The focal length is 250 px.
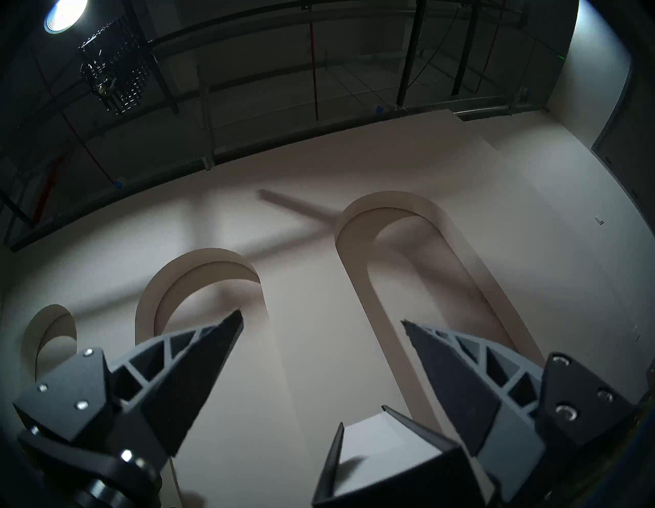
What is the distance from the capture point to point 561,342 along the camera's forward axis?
1.128m

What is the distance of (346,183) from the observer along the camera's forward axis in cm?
180.1

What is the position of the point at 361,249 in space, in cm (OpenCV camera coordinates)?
(25.9, -3.9, 173.9)

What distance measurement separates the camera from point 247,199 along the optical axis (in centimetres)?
177.8

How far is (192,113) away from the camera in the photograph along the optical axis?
116.96 inches

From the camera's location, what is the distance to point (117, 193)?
1896 mm

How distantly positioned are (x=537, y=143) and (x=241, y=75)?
144.01 inches

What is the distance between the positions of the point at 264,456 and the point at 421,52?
5.085 metres

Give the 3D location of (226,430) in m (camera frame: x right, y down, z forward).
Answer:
(-0.527, 0.938, 1.218)

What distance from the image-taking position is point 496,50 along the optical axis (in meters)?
3.530

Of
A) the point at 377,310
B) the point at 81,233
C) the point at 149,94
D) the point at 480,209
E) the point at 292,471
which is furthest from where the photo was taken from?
the point at 149,94

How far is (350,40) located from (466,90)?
1.920 metres

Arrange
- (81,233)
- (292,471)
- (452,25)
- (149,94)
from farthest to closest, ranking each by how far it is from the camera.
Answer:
1. (452,25)
2. (149,94)
3. (81,233)
4. (292,471)

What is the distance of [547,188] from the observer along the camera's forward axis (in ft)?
6.428

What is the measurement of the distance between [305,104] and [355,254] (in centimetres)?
293.3

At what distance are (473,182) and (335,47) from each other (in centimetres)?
285.0

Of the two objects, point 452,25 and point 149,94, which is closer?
point 149,94

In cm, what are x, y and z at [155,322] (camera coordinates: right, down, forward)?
(-112.0, 44.5, 153.9)

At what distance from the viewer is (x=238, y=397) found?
4.278 ft

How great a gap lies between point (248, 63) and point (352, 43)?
1470 millimetres

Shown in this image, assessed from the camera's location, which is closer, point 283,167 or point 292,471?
point 292,471

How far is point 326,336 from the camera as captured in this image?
4.145 ft

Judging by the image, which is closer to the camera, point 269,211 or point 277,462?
point 277,462
